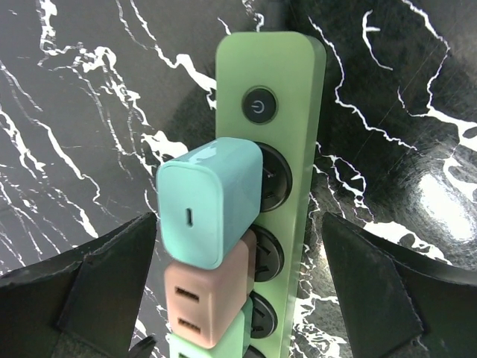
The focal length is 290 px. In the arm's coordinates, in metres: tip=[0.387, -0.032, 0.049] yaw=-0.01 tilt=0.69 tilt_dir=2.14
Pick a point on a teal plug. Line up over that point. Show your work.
Teal plug: at (209, 202)
Spot straight below the gripper: (237, 220)
Offset right in the picture ~ 0.009 m (as if seen from straight overhead; perspective puts the point's pixel left of the landing spot)
Offset up in the picture ~ 0.026 m
Picture right, in the arm's axes = (cos(yaw), sin(yaw)) = (cos(-0.01), sin(-0.01)) = (1.000, -0.010)
Picture up, in the arm's axes = (-sin(yaw), cos(yaw)) = (0.010, 1.000)
Move = offset right * picture right + offset up * picture up = 0.009 * (1.000, -0.010) + 0.026 * (0.010, 1.000) = (0.009, 0.026) m
Target = tip + move = (0.387, -0.032) + (0.009, 0.026) = (0.396, -0.006) m
Distance to move = sqrt(0.009**2 + 0.026**2) = 0.028 m
Already lined up (within 0.02 m)? 0.028 >= 0.02, so no
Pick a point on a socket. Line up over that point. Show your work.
Socket: at (298, 111)
Spot straight below the gripper: (237, 220)
Offset right in the picture ~ 0.027 m
Offset up in the picture ~ 0.054 m
Picture right, in the arm's axes = (cos(yaw), sin(yaw)) = (cos(-0.01), sin(-0.01)) = (1.000, -0.010)
Picture up, in the arm's axes = (-sin(yaw), cos(yaw)) = (0.010, 1.000)
Move = offset right * picture right + offset up * picture up = 0.027 * (1.000, -0.010) + 0.054 * (0.010, 1.000) = (0.028, 0.054) m
Target = tip + move = (0.387, -0.032) + (0.028, 0.054) = (0.415, 0.022) m
Distance to move = sqrt(0.028**2 + 0.054**2) = 0.061 m
Already lined up (within 0.02 m)? 0.061 >= 0.02, so no
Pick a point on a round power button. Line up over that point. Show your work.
Round power button: at (258, 105)
Spot straight below the gripper: (237, 220)
Offset right in the picture ~ 0.009 m
Offset up in the picture ~ 0.057 m
Picture right, in the arm's axes = (cos(yaw), sin(yaw)) = (cos(-0.01), sin(-0.01)) = (1.000, -0.010)
Picture up, in the arm's axes = (-sin(yaw), cos(yaw)) = (0.010, 1.000)
Move = offset right * picture right + offset up * picture up = 0.009 * (1.000, -0.010) + 0.057 * (0.010, 1.000) = (0.010, 0.057) m
Target = tip + move = (0.387, -0.032) + (0.010, 0.057) = (0.397, 0.025) m
Distance to move = sqrt(0.010**2 + 0.057**2) = 0.058 m
Already lined up (within 0.02 m)? 0.058 >= 0.02, so no
